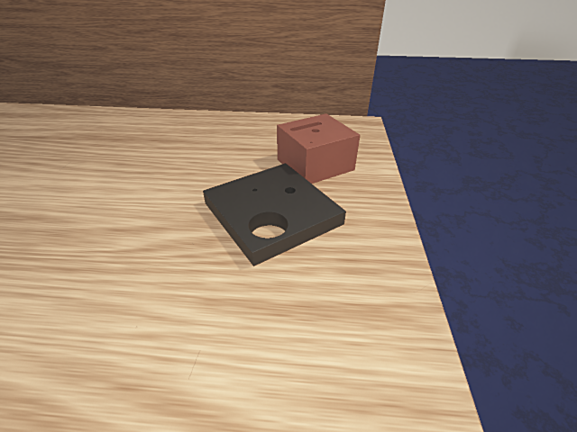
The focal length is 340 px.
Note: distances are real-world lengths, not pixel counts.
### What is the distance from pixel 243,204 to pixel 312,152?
144 mm

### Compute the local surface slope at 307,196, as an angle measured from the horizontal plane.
0°

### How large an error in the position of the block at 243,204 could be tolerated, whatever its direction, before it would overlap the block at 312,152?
9 mm

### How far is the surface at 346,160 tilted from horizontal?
90°

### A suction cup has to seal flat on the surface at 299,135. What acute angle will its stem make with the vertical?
3°

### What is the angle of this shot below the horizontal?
39°

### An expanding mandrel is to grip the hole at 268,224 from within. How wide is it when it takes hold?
54 mm

